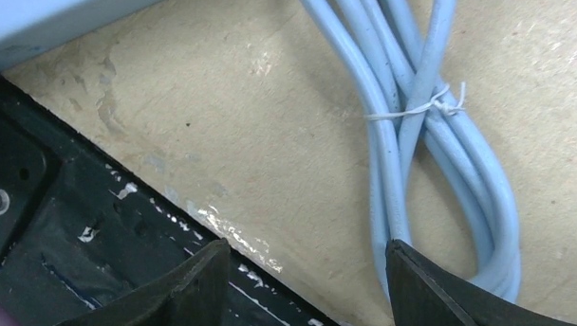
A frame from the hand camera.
- Determine whether pixel (570, 86) or pixel (136, 211) is closer to the camera. Answer in a sentence.
- Of pixel (570, 86) and pixel (136, 211), the lower depth value goes to pixel (570, 86).
- Is pixel (231, 64) or pixel (525, 173) the nearer one? Answer in a sentence.
- Comparing pixel (231, 64) with pixel (525, 173), the nearer to the camera is pixel (525, 173).
- Is pixel (34, 27) less than 8 cm away from where the picture was taken? Write 1 for yes and 0 for no.
- 0
- What depth would a depth sensor at the camera report for pixel (4, 172)? Answer in a sentence.
- The distance from the camera to pixel (4, 172) is 21.8 cm.
- What's the depth to pixel (361, 269)? Answer in a sentence.
- As far as I can tell, pixel (361, 269) is 17.3 cm from the camera.
- How far would I have to move to get from pixel (34, 27) to pixel (570, 86) in a straight line? Answer in a sentence.
- From pixel (34, 27) to pixel (570, 86) it is 22.1 cm.
